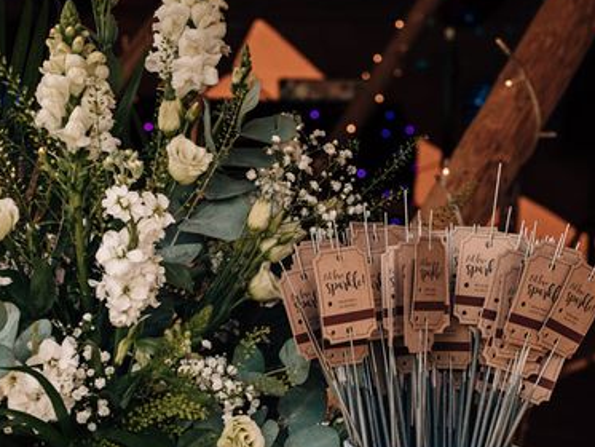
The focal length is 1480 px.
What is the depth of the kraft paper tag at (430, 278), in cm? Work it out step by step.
Opposite edges: (433, 234), (432, 334)
Actual size ≈ 9.3 cm
Apparent size = √((433 − 432)² + (334 − 234)²) = 100 px
Depth = focal length × actual size / apparent size = 1480 × 9.3 / 100 = 137.6 cm
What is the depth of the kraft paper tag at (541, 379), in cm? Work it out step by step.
Opposite edges: (553, 354), (530, 405)
Actual size ≈ 5.2 cm
Apparent size = √((553 − 530)² + (405 − 354)²) = 56 px
Depth = focal length × actual size / apparent size = 1480 × 5.2 / 56 = 137.4 cm
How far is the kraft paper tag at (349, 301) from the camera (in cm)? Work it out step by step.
Opposite edges: (339, 247), (352, 344)
Actual size ≈ 9.1 cm
Apparent size = √((352 − 339)² + (344 − 247)²) = 98 px
Depth = focal length × actual size / apparent size = 1480 × 9.1 / 98 = 137.4 cm
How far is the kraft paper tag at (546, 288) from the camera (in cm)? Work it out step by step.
Opposite edges: (560, 245), (506, 343)
Actual size ≈ 10.3 cm
Apparent size = √((560 − 506)² + (343 − 245)²) = 112 px
Depth = focal length × actual size / apparent size = 1480 × 10.3 / 112 = 136.1 cm
